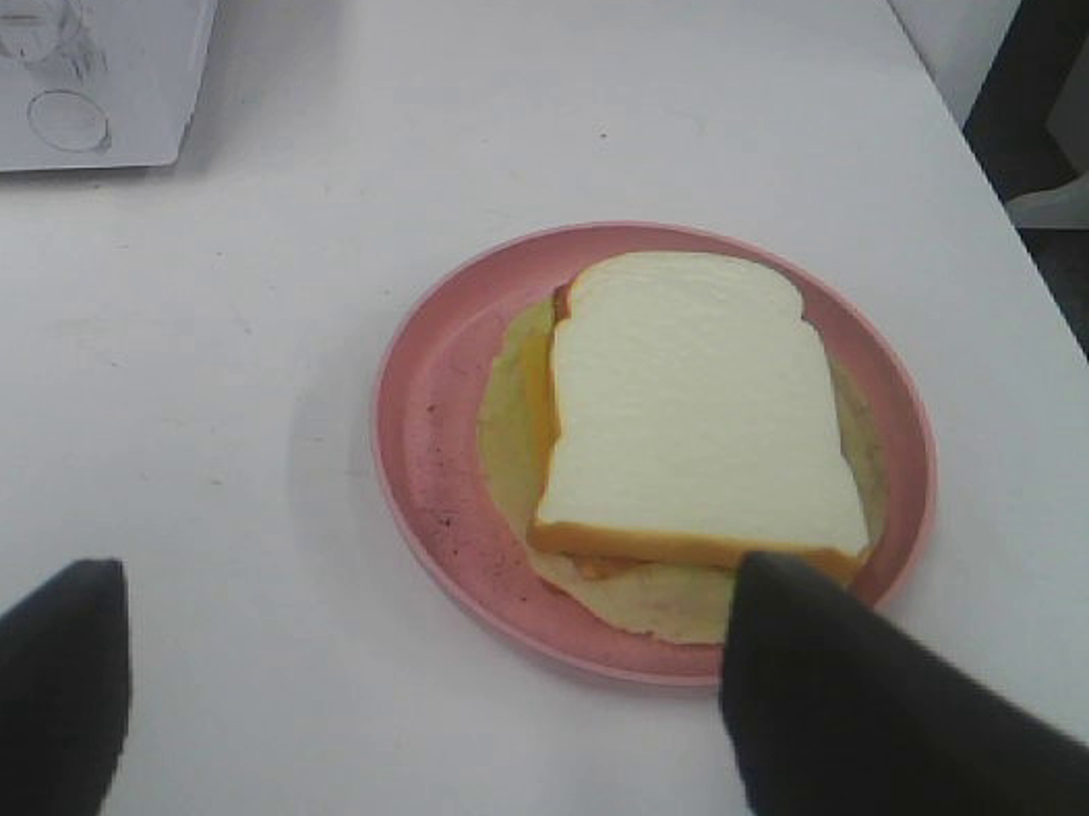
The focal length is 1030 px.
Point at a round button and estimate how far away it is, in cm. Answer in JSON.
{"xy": [65, 121], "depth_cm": 49.5}
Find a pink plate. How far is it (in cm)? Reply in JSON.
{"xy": [448, 340], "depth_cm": 44.3}
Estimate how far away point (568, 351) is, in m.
0.385
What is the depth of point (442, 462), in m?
0.413
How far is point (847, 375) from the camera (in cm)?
41.7
